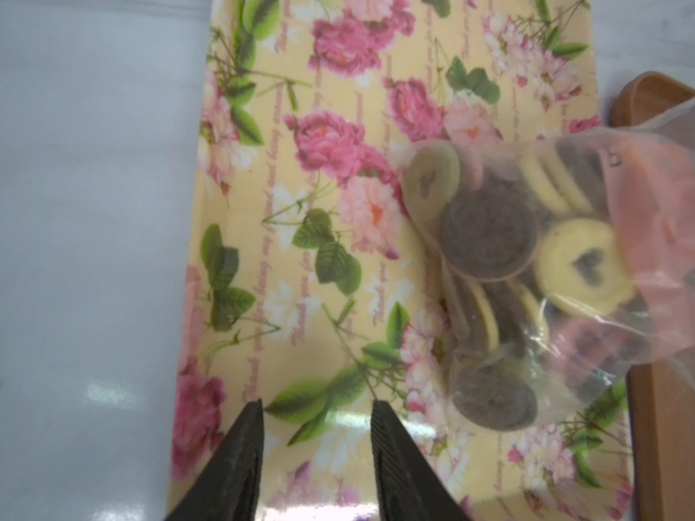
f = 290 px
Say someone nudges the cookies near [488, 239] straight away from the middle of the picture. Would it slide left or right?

Right

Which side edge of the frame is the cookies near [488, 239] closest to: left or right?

Right

